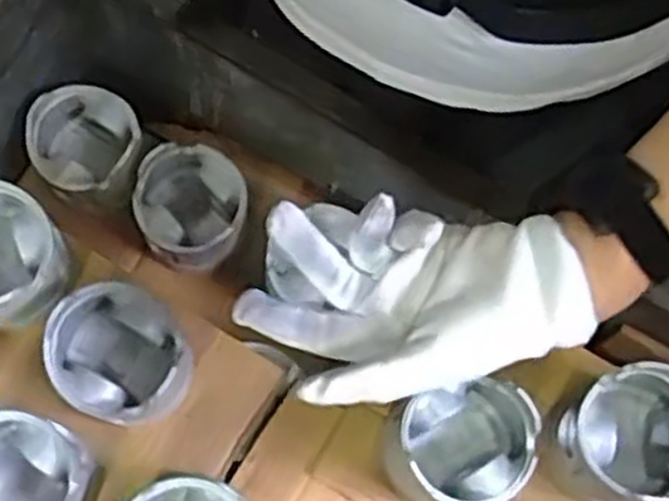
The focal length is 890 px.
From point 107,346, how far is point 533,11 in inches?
14.52

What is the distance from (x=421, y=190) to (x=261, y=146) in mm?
169

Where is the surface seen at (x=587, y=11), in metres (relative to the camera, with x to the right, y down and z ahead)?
(0.117, -0.111, 0.435)

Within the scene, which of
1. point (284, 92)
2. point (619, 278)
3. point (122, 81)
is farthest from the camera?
point (122, 81)

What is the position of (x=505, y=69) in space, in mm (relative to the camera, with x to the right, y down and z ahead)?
(87, -93, 475)

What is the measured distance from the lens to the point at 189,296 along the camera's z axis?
2.584 ft

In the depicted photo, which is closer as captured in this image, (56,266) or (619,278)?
(619,278)

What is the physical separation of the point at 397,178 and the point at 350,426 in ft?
0.620

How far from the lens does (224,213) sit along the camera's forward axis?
0.752m

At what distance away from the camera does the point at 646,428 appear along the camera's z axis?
0.648 meters

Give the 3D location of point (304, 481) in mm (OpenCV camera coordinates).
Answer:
(-23, 172, 652)

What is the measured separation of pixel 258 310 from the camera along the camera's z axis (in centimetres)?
48.7

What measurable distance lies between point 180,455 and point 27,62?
33.4 centimetres

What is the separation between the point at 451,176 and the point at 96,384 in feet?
0.917

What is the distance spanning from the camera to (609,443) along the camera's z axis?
0.601 m

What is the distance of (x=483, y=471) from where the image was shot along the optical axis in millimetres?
592

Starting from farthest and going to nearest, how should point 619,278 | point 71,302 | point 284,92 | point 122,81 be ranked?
point 122,81 > point 284,92 > point 71,302 > point 619,278

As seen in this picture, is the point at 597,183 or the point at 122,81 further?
the point at 122,81

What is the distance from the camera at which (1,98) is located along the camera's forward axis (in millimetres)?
706

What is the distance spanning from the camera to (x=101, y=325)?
2.072 feet

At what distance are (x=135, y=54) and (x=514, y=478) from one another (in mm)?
458

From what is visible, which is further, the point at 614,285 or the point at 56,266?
the point at 56,266

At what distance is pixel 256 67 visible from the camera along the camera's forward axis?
0.650 meters
